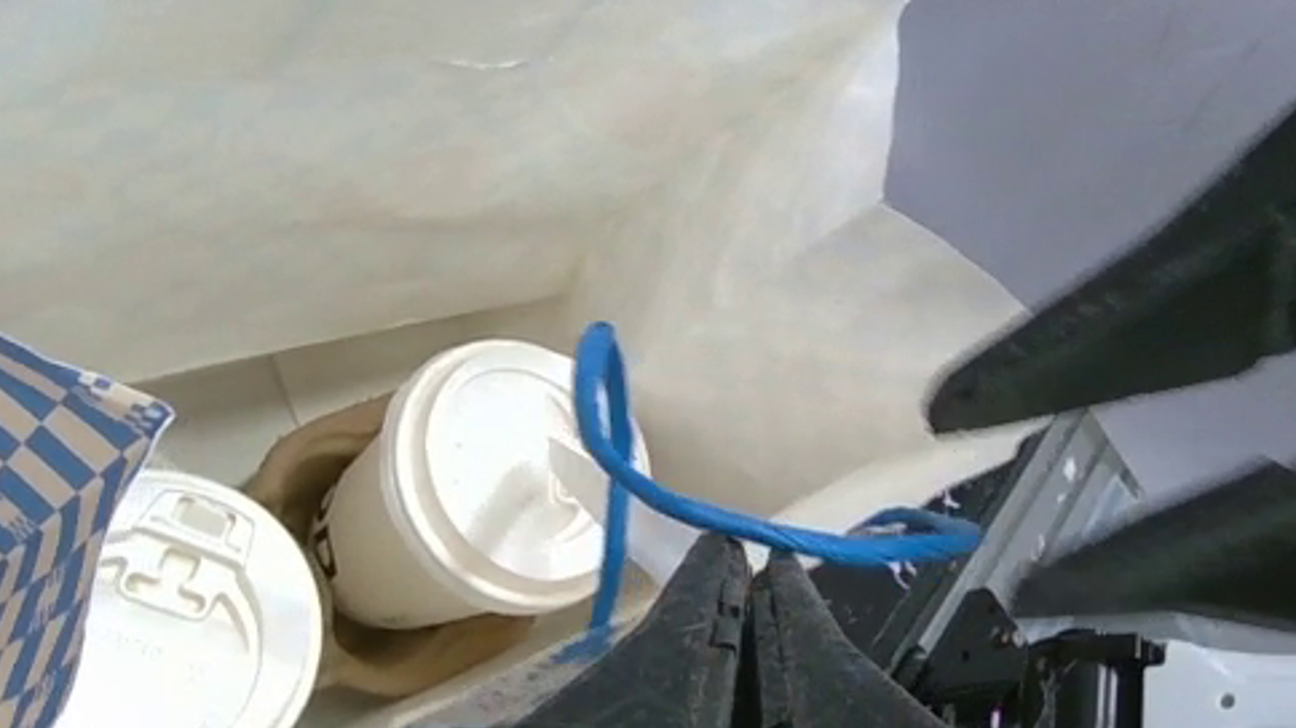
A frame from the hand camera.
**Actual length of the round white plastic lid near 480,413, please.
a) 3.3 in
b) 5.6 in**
a

